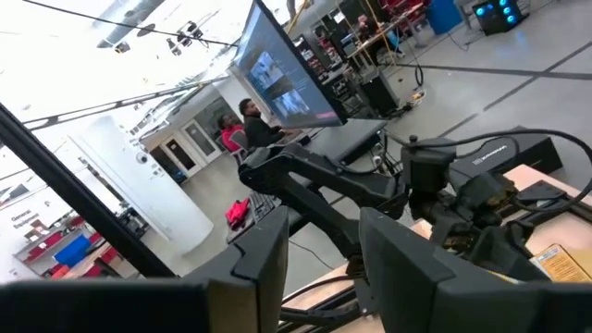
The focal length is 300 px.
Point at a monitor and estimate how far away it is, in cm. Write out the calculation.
Pixel: (270, 63)
Opposite edges: (245, 28), (319, 126)
Apparent size = sqrt((319 - 245)^2 + (126 - 28)^2) = 123 px
Physical size: about 41.1 cm
Depth = focal length * physical size / apparent size = 300 * 41.1 / 123 = 100.2 cm
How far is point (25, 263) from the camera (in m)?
4.413
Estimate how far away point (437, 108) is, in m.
3.453
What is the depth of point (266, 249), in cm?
7.3
